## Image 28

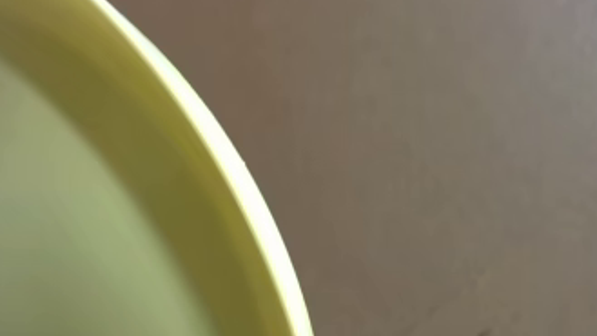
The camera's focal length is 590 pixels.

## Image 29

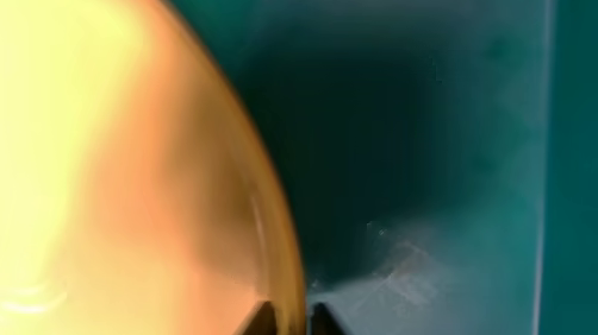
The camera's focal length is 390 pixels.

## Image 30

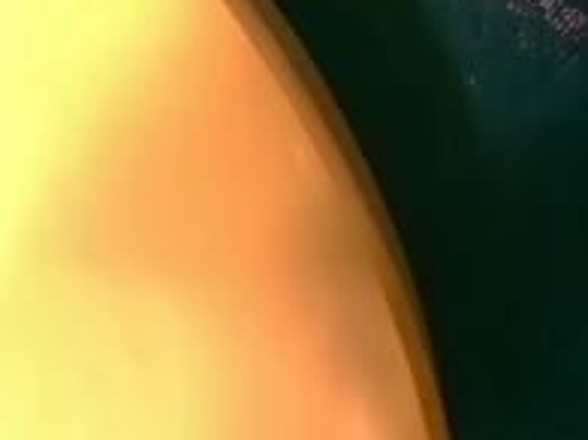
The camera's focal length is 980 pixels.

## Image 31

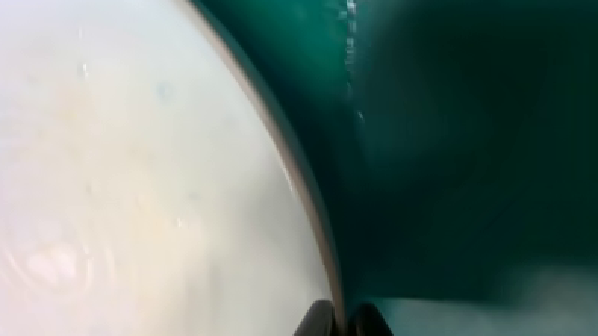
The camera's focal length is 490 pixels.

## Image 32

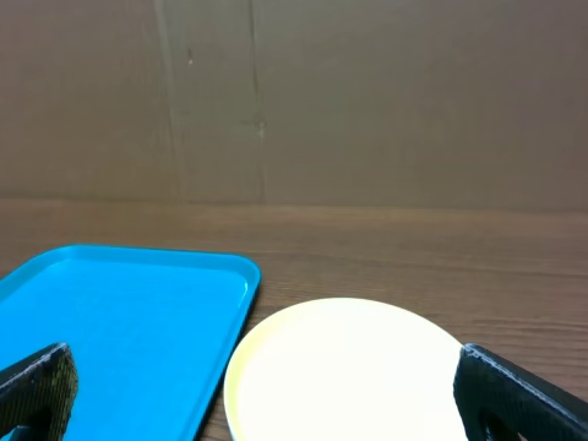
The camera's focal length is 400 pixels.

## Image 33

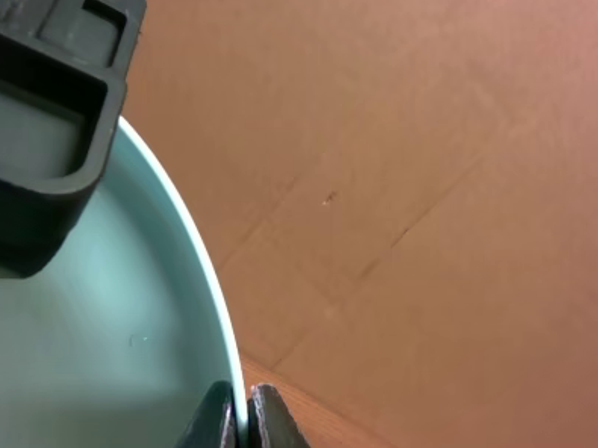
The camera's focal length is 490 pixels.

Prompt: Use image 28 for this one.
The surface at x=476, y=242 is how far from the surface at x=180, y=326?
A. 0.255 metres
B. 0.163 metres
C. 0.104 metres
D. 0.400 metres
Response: D. 0.400 metres

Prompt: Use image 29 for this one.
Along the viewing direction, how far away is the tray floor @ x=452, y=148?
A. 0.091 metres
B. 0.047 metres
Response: A. 0.091 metres

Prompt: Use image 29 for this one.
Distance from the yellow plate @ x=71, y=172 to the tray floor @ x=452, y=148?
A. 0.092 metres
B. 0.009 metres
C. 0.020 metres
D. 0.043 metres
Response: A. 0.092 metres

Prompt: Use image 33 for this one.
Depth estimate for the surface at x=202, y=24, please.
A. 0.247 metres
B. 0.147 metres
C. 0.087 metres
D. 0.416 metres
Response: D. 0.416 metres

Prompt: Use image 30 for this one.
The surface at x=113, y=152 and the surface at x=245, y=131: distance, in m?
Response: 0.016 metres

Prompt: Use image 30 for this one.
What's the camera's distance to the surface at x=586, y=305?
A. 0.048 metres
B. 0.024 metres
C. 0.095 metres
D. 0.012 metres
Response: C. 0.095 metres

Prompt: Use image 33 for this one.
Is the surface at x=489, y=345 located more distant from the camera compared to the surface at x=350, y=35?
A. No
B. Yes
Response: B. Yes

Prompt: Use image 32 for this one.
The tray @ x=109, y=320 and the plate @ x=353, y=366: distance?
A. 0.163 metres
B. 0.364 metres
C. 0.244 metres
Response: C. 0.244 metres

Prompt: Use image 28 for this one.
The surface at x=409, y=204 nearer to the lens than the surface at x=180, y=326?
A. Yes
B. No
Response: B. No

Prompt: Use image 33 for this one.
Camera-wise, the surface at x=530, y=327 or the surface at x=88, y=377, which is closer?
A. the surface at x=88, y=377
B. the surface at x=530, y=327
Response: A. the surface at x=88, y=377

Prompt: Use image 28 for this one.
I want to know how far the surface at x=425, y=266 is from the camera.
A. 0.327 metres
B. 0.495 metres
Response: B. 0.495 metres

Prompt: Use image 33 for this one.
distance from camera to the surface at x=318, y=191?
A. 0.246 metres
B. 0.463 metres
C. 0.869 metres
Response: B. 0.463 metres

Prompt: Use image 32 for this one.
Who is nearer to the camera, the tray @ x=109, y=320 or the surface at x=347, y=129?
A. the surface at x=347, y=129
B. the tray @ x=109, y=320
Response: B. the tray @ x=109, y=320

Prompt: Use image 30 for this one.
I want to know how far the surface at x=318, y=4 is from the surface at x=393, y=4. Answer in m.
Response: 0.008 metres

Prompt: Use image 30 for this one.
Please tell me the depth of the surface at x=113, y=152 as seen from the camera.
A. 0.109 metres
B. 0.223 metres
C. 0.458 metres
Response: A. 0.109 metres

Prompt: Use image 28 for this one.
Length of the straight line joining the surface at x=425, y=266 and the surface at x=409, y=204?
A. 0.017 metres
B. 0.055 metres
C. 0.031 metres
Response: B. 0.055 metres

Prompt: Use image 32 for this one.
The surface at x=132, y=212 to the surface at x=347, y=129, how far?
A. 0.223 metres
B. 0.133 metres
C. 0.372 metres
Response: C. 0.372 metres

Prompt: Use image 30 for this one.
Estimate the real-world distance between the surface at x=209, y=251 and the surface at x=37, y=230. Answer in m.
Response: 0.022 metres

